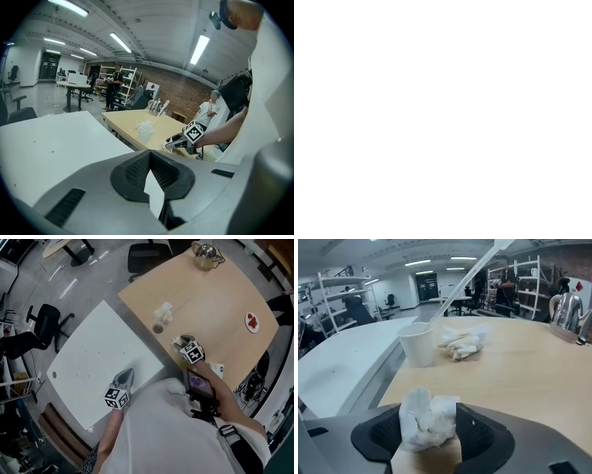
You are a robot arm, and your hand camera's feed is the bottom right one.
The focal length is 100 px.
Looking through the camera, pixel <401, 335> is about 17cm away.
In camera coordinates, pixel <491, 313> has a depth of 65cm.
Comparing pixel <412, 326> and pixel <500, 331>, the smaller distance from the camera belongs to pixel <412, 326>.
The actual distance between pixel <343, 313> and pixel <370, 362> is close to 384cm.
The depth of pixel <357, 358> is 21cm.
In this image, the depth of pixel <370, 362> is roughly 20cm.
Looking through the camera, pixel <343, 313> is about 203cm away.
